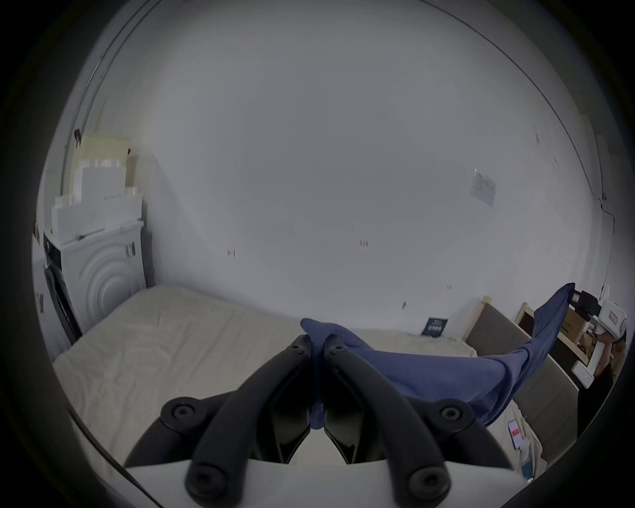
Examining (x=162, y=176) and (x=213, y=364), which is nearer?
(x=213, y=364)

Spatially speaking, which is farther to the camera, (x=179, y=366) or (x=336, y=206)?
(x=336, y=206)

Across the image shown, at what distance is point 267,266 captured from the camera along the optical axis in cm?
92.0

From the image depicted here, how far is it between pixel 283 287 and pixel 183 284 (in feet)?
2.189

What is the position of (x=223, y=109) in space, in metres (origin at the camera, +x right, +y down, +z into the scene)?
(-0.489, -0.749, 0.697)

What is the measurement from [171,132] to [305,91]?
800 millimetres

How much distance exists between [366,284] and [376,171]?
1.829 feet

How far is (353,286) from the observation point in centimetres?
93.5

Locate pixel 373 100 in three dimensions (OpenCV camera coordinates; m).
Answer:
(0.269, -0.742, 0.676)

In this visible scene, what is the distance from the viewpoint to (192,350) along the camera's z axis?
548 mm

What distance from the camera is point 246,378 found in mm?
528

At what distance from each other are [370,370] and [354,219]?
2.696 ft

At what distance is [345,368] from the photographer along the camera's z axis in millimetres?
71

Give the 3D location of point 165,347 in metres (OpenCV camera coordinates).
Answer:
(-0.582, 0.354, 0.501)

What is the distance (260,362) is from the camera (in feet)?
2.014

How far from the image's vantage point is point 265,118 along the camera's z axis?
0.719 m

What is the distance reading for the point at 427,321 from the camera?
0.998m

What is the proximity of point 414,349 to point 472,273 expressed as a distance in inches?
23.49

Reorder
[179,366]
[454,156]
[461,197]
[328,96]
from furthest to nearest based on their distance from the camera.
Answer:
1. [461,197]
2. [454,156]
3. [328,96]
4. [179,366]

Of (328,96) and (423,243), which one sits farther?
(423,243)

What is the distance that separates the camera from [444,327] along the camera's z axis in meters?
1.011

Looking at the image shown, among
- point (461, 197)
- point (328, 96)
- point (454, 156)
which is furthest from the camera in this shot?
point (461, 197)

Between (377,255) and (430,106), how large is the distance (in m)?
0.862
